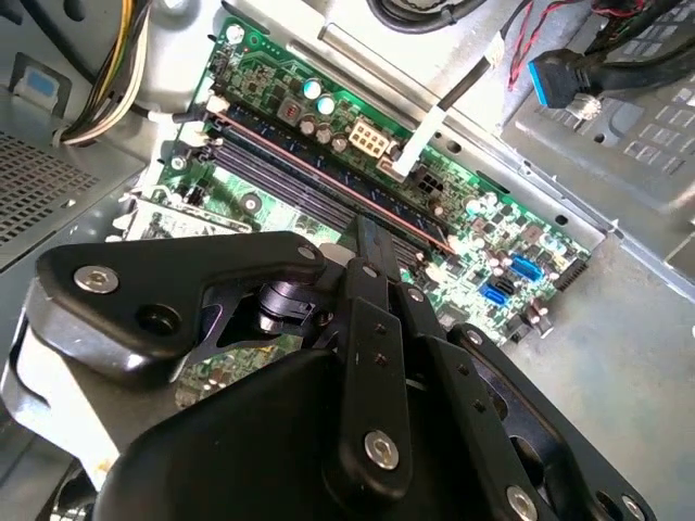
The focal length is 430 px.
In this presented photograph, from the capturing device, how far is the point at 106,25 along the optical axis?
208 millimetres

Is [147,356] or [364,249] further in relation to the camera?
[364,249]

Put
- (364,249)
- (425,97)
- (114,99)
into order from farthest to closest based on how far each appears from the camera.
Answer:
1. (425,97)
2. (114,99)
3. (364,249)

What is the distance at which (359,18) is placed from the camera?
8.40 inches

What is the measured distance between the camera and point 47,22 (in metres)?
0.207

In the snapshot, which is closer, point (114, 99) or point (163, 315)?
point (163, 315)

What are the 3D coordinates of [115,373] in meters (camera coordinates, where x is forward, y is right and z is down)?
(0.065, -0.035, 0.018)

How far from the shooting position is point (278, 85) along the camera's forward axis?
0.213m

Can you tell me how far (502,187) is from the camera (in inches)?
9.81

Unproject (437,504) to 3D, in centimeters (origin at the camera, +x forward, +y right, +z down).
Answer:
(6.6, 1.4, 3.8)

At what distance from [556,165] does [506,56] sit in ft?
0.253

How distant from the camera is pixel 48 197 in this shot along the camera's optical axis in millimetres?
176

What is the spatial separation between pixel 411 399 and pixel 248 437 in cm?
3.9

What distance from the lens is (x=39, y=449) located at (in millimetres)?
232

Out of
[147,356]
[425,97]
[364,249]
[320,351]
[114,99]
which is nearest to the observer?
[147,356]

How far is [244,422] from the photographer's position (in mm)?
64

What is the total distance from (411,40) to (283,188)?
10.1 cm

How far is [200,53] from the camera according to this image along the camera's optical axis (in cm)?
21.5

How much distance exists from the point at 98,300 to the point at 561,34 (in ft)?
0.802

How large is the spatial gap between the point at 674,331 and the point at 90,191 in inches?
11.18

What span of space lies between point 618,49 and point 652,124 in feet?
0.140

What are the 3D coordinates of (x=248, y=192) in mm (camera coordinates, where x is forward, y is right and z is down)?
(241, -55, -38)
